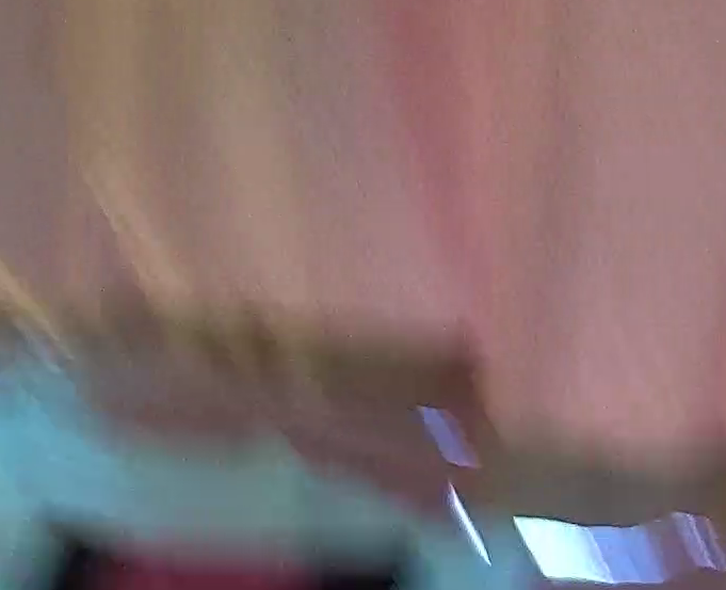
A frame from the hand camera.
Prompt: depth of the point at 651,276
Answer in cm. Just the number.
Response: 27

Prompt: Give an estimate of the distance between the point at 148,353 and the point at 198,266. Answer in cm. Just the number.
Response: 7

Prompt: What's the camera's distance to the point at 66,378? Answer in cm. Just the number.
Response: 41

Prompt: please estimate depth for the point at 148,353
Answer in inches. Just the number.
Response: 17

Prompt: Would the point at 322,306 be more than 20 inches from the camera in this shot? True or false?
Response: False

